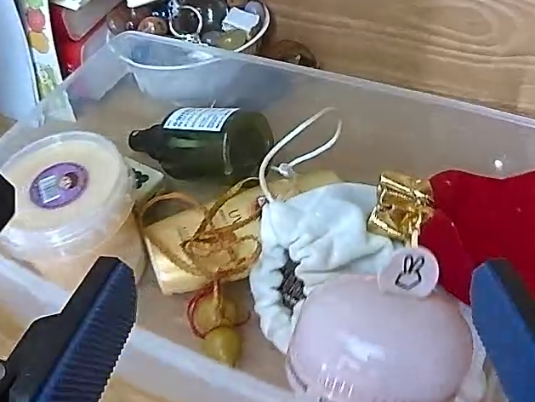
Does the round yellow tub at pixel <65, 193> need moving right or left to be centred horizontally in the frame? Answer: Right
Tell me whether the round yellow tub at pixel <65, 193> is left or right of the gold-corded charm at pixel <211, 248> in the image. Answer: Left
Is the dark green spray bottle at pixel <207, 142> found to the left or right of the red cloth at pixel <514, 231> in this wrist-cam image? Answer: Left
For grasp planning: is the width of the dark green spray bottle at pixel <207, 142> less than 2.6 centimeters? (yes/no) Answer: No
Image question: is the pink round gadget at pixel <378, 358> up or down from the white pouch at pixel <318, 239>? Answer: Down
Is the red cloth at pixel <514, 231> down or up from the pink round gadget at pixel <378, 358> as it appears in the image? Answer: Up
To get the dark green spray bottle at pixel <207, 142> over to the white pouch at pixel <318, 239>, would it have to go right or left in the image? Answer: Right
